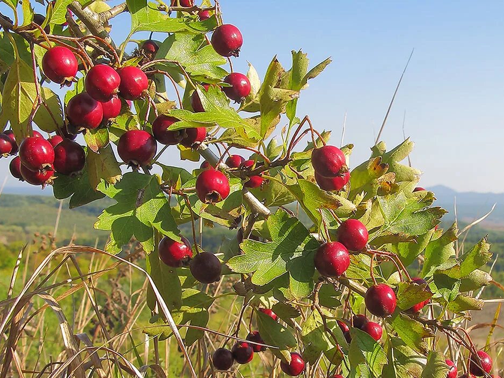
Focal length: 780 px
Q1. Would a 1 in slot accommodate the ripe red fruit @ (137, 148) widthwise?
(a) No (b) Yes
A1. b

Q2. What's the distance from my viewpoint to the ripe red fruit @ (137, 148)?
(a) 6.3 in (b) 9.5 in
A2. b

